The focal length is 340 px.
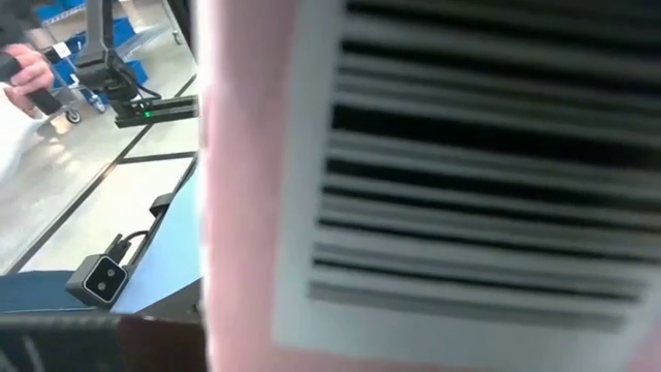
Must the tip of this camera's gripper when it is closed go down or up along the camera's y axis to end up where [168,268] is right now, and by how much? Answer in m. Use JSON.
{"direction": "down", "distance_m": 0.081}

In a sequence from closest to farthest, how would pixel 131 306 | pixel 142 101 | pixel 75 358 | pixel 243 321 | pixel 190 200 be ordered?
pixel 75 358 < pixel 243 321 < pixel 131 306 < pixel 190 200 < pixel 142 101

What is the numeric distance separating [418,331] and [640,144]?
4.1 cm

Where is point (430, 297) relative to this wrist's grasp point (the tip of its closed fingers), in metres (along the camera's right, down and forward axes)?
(0.005, -0.001, -0.057)

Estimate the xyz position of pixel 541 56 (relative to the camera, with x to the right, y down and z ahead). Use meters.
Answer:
(0.028, -0.017, 0.043)

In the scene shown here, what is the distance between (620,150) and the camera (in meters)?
0.045

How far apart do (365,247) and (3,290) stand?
0.681 m

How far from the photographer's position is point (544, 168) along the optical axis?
46mm

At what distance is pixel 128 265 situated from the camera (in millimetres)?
424

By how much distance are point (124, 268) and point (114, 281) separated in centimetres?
2.8

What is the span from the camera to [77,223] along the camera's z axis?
1759 mm

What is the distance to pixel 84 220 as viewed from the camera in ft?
5.811

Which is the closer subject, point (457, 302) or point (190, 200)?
point (457, 302)

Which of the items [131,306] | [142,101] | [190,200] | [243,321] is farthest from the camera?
[142,101]

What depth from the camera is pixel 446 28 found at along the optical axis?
4.4 centimetres

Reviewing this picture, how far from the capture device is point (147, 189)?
6.114ft

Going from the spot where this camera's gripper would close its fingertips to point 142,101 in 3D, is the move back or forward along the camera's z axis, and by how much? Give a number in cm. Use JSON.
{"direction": "forward", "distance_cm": 63.4}

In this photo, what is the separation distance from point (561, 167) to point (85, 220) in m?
2.197

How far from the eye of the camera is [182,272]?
0.407m

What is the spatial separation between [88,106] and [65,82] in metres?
0.242

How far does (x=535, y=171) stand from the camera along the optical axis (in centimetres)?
4.7

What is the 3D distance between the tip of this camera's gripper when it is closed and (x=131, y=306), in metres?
0.375

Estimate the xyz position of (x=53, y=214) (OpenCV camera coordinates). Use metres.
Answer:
(-1.574, 0.148, 1.865)

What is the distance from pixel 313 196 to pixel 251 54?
0.073 ft

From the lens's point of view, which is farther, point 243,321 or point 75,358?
point 243,321

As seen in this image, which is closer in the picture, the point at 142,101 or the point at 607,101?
the point at 607,101

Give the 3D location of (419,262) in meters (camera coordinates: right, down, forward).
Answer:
(0.014, 0.011, 0.051)
